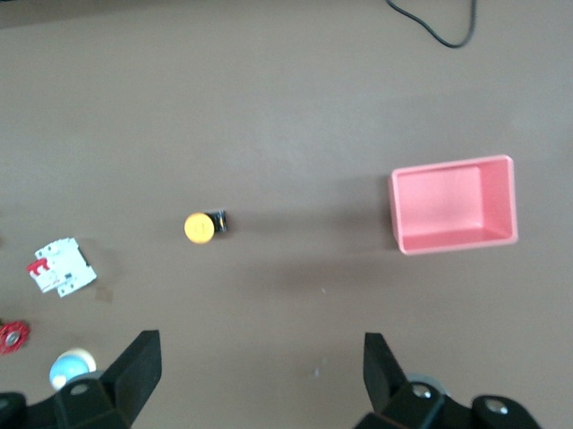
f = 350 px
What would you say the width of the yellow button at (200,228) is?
3.9 cm
